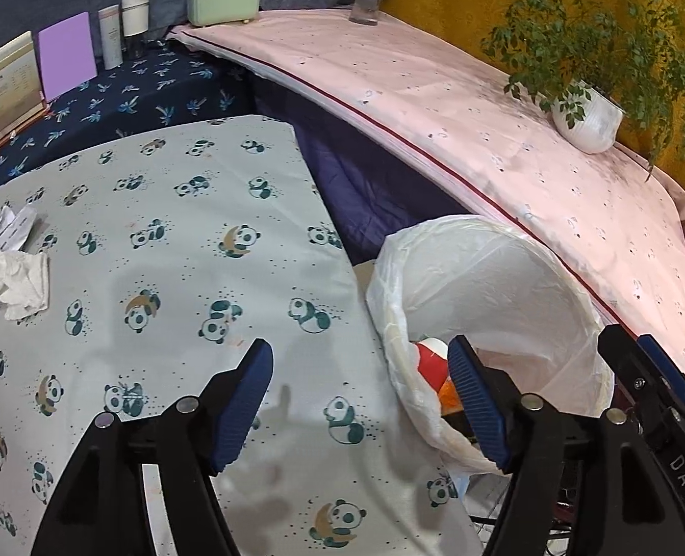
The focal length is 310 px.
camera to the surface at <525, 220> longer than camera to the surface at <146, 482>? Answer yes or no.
Yes.
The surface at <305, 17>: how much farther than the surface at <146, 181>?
~41.3 centimetres.
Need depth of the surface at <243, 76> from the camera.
~59.6 centimetres.
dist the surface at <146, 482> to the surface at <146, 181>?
~28.4 centimetres.
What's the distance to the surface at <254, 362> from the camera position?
~10.3 centimetres.
